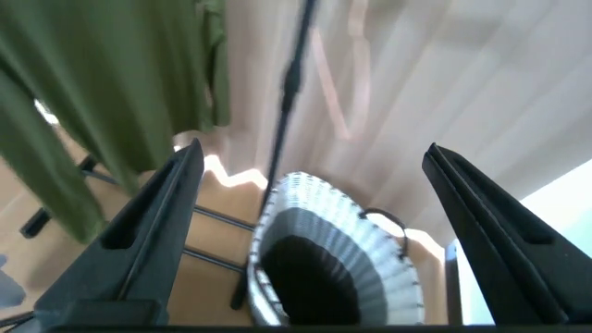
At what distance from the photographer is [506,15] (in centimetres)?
61.7

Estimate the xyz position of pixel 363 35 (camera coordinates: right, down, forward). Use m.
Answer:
(0.160, -0.314, 0.708)

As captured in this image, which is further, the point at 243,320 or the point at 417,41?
the point at 243,320

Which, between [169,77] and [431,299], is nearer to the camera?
[169,77]

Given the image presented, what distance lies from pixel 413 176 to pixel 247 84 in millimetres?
628

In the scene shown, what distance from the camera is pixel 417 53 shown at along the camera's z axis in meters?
0.724

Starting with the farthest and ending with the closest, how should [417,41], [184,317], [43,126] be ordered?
[184,317] → [417,41] → [43,126]

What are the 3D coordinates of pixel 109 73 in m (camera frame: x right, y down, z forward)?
(-0.344, -0.176, 0.551)

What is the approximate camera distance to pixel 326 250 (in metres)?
0.976

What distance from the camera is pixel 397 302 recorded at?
28.17 inches

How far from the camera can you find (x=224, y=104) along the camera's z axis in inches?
31.81

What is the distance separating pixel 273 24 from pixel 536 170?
81.4 cm

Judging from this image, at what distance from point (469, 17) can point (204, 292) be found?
1.035 m

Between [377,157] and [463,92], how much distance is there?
1.103 ft

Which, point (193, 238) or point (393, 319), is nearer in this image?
point (393, 319)

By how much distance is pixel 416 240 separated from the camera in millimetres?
1236

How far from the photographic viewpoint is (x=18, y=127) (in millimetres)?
496

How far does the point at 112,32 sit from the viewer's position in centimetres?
50.8

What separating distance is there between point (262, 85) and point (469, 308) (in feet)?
3.267

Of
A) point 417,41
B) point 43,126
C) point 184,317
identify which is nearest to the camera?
point 43,126

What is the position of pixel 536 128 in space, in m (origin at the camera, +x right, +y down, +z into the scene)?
(0.603, -0.101, 0.747)

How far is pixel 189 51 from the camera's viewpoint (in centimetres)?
65.3

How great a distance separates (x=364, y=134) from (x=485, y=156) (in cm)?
35.2
